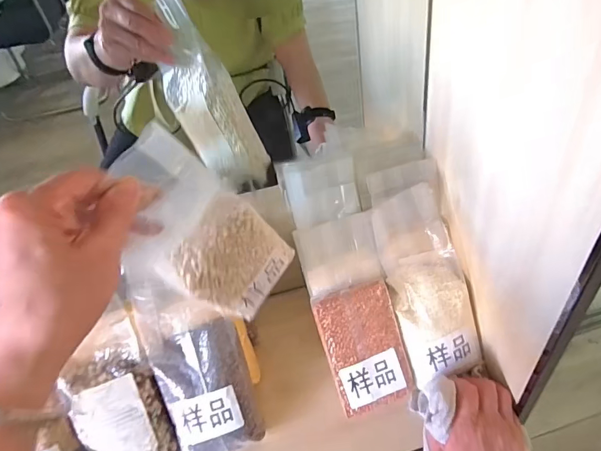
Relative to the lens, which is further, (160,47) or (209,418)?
(160,47)

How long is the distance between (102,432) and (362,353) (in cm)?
29.4

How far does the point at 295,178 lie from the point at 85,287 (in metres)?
0.33

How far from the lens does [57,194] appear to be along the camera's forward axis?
24.0 centimetres

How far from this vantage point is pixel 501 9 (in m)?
0.31

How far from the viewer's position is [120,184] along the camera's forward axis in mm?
274

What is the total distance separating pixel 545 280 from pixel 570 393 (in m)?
1.00

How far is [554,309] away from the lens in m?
0.33

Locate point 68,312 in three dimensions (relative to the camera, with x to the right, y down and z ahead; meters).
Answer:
(-0.121, 0.046, 0.231)

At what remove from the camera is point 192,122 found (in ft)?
1.94

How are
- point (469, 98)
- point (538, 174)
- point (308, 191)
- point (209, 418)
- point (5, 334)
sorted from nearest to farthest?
1. point (5, 334)
2. point (538, 174)
3. point (469, 98)
4. point (209, 418)
5. point (308, 191)

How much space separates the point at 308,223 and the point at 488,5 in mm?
311

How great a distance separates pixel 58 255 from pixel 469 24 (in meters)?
0.36

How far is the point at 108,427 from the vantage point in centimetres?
46.8

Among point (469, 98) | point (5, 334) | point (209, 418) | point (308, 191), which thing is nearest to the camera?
point (5, 334)

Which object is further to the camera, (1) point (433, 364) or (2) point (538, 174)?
(1) point (433, 364)

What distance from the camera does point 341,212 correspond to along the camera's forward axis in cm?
55.6

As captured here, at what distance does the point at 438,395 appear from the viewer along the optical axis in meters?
0.43

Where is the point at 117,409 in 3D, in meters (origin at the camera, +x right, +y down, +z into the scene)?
(-0.191, 0.194, 0.458)

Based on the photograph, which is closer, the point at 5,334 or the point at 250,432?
the point at 5,334

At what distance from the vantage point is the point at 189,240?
1.176 feet

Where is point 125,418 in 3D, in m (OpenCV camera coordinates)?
(-0.187, 0.208, 0.470)

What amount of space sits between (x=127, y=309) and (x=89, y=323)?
0.26 meters
